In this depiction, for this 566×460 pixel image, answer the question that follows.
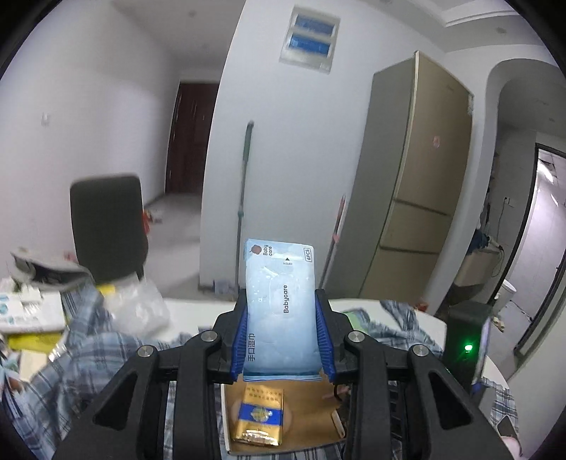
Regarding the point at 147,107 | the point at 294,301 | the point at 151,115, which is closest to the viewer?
the point at 294,301

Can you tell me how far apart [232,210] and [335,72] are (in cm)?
113.0

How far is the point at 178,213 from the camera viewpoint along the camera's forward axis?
2.907 m

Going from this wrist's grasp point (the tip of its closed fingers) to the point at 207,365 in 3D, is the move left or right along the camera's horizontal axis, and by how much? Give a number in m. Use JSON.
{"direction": "left", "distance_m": 0.025}

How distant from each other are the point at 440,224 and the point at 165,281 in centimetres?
198.8

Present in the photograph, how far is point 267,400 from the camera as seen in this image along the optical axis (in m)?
0.223

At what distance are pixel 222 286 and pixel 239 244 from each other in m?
0.360

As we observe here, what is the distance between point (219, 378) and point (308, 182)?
1353 mm

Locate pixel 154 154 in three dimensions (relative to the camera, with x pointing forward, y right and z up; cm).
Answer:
(285.4, -204.5, 134.3)

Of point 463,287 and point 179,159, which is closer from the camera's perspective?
point 463,287

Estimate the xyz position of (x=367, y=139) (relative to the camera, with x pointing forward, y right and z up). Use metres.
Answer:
(1.193, 0.533, 0.621)

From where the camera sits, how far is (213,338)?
7.1cm

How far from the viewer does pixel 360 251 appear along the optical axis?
1224 millimetres

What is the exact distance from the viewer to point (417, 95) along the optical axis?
716mm

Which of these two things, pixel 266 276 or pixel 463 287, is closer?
pixel 266 276

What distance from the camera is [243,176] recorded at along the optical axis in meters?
1.246

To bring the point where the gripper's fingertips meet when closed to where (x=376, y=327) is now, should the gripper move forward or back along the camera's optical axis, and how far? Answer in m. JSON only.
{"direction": "forward", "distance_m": 0.307}

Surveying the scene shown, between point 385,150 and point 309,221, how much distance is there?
26.61 inches

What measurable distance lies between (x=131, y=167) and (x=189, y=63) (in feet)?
6.973

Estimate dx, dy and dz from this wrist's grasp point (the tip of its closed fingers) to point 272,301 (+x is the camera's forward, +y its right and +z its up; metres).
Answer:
(-0.027, -0.005, 0.004)

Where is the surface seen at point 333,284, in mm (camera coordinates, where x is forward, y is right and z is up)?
(1542, 368, -335)

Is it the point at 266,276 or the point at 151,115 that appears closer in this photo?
the point at 266,276

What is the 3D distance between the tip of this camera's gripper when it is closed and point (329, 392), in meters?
0.269

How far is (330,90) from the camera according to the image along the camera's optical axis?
1110 millimetres

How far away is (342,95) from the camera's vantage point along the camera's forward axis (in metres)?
1.130

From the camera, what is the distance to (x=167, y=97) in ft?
8.782

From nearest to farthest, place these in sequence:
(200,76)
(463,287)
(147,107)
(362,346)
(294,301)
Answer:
(362,346), (294,301), (463,287), (147,107), (200,76)
